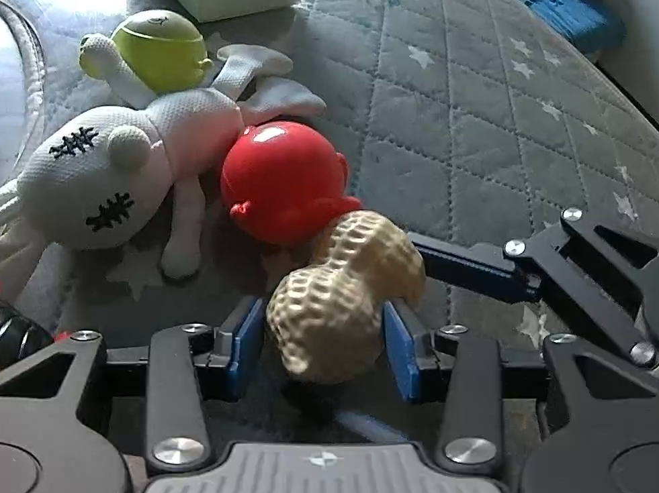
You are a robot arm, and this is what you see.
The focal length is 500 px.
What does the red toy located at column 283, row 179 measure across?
48 mm

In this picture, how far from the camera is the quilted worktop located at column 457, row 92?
329 mm

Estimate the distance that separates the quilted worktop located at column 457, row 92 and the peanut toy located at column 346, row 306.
219 mm

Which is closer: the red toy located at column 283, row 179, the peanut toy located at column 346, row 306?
the peanut toy

